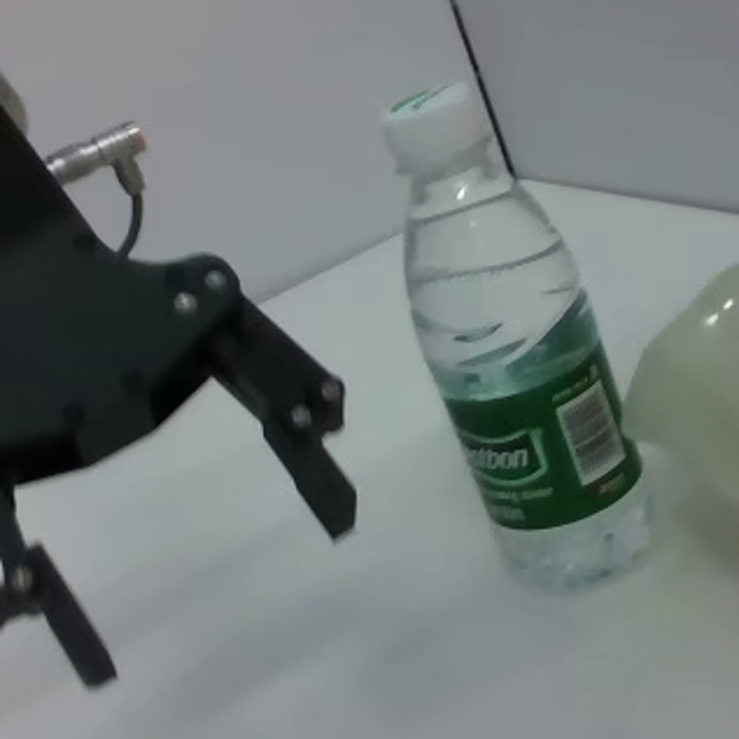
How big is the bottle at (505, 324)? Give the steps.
Physical size ≈ 17.7 cm
Edge pixels: (414, 96), (606, 576)
Size in pixels = √((606 − 414)² + (576 − 96)²) = 517 px
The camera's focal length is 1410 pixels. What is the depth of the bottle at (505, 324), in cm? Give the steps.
Distance = focal length × physical size ÷ size in pixels = 1410 × 17.7 ÷ 517 = 48.3 cm
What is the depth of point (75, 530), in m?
0.706
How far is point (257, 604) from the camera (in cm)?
57.2
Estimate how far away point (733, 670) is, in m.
0.432
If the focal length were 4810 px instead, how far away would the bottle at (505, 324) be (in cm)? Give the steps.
Distance = focal length × physical size ÷ size in pixels = 4810 × 17.7 ÷ 517 = 164.7 cm
